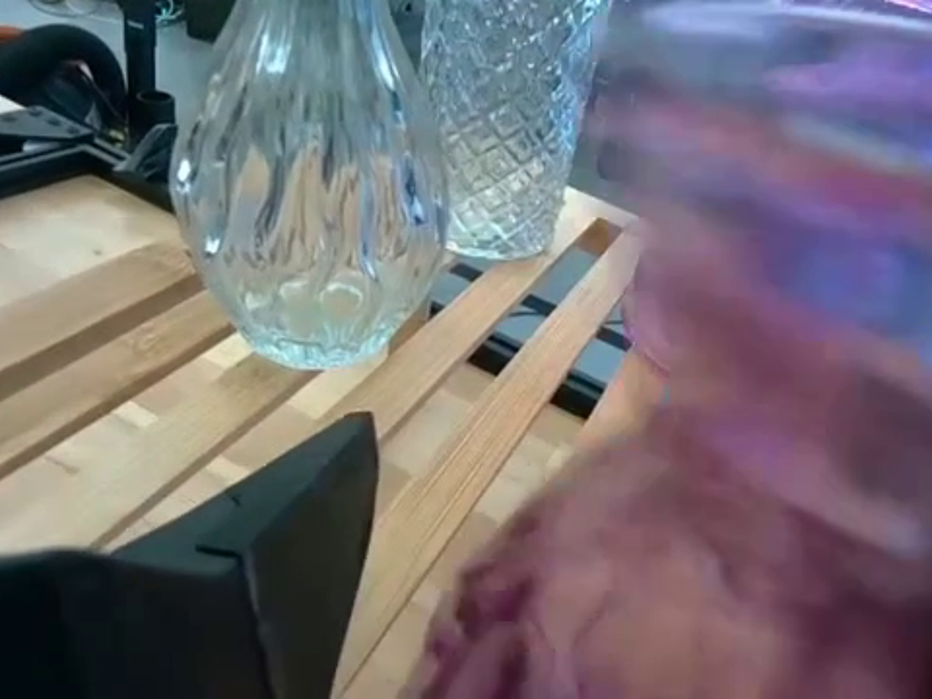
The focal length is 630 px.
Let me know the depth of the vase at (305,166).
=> 12.2 centimetres
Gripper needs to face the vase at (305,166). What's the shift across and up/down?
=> 5.7 centimetres to the left / 4.6 centimetres up
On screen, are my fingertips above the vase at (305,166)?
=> no
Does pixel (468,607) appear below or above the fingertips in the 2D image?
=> below
